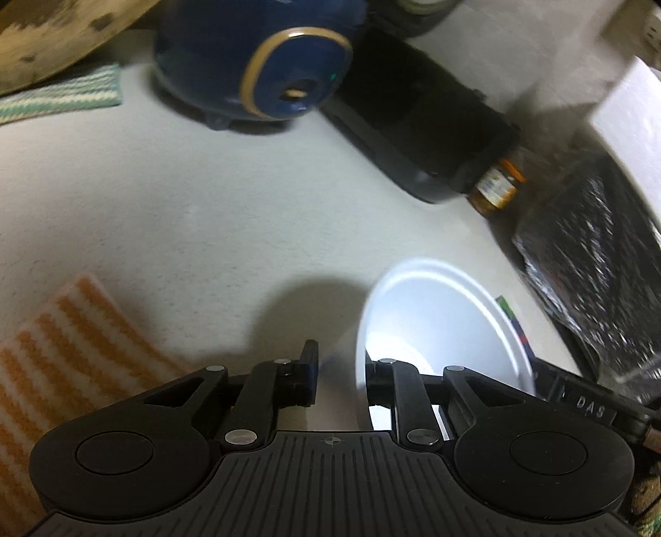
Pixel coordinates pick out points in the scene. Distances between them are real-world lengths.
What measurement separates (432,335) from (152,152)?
10.68 inches

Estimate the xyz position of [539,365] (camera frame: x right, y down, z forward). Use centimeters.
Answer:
(19.7, 8.9, 23.7)

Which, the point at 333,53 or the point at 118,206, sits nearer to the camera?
the point at 118,206

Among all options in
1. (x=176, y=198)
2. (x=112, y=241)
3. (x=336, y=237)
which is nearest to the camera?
(x=112, y=241)

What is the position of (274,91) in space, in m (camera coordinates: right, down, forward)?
(-0.054, -0.163, 0.237)

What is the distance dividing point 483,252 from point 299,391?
42.5 centimetres

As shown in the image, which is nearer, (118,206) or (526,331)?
(118,206)

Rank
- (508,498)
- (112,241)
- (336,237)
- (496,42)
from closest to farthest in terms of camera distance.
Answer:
(508,498)
(112,241)
(336,237)
(496,42)

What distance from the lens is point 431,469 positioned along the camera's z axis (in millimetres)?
50

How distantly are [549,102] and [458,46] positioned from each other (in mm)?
229

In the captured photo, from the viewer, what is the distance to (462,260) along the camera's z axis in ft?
1.248

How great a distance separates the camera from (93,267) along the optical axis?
143 millimetres

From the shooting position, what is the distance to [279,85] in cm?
23.3

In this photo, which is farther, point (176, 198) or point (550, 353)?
point (550, 353)

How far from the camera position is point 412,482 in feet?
0.154

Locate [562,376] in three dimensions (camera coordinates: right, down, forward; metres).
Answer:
(0.211, 0.096, 0.214)

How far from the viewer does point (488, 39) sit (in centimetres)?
44.6

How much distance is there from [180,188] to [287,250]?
0.100 meters

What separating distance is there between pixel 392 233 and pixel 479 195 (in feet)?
1.008

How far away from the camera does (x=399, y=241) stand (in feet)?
1.062

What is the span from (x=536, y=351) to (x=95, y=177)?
54.2cm

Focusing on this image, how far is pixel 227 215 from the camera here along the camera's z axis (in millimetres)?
222

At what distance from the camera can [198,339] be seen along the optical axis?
159 millimetres
